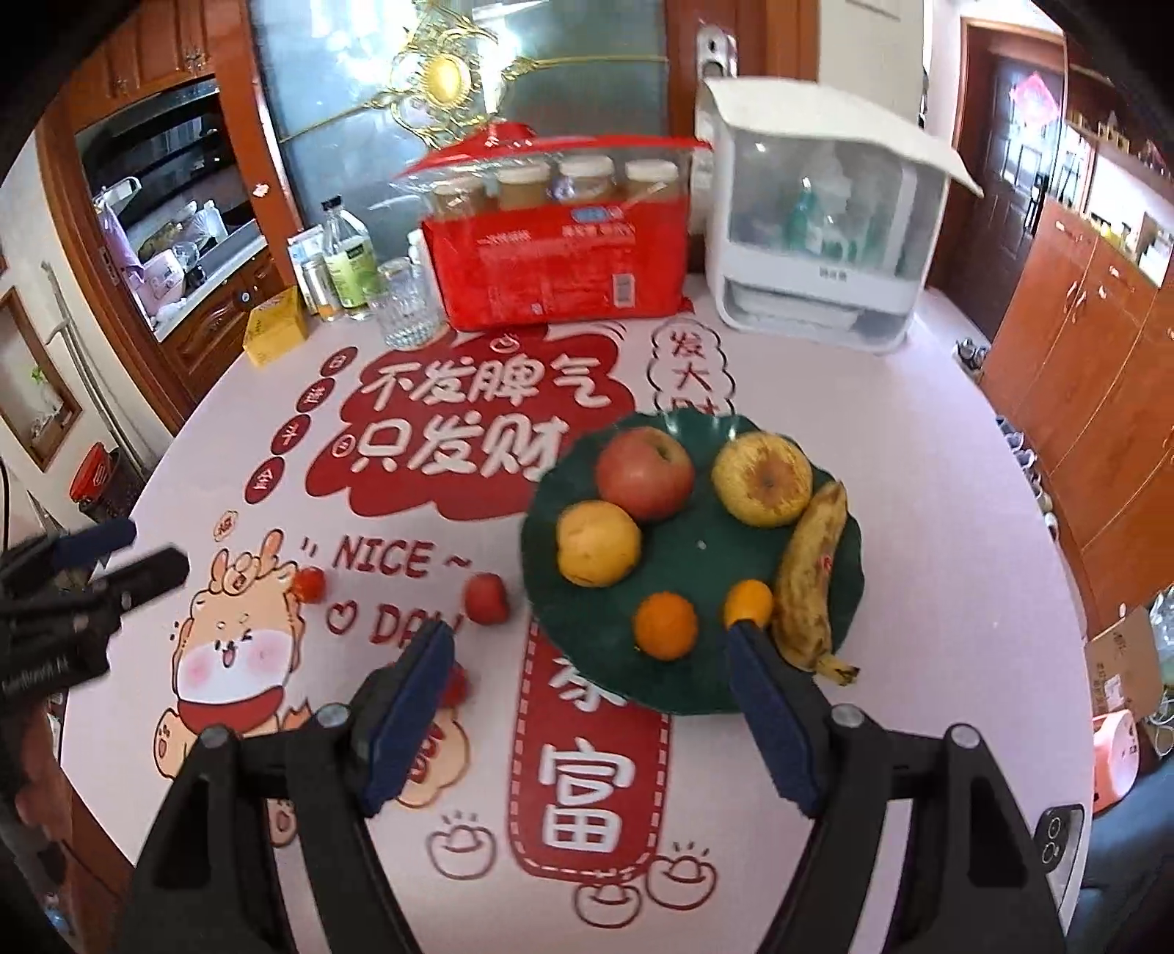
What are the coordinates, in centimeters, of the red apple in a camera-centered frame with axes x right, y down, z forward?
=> (3.6, -2.0, 28.5)
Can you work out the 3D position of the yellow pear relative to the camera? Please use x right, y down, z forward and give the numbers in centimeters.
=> (11.5, -1.8, 28.0)
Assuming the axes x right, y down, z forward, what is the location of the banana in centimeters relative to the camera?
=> (13.6, 4.7, 24.8)
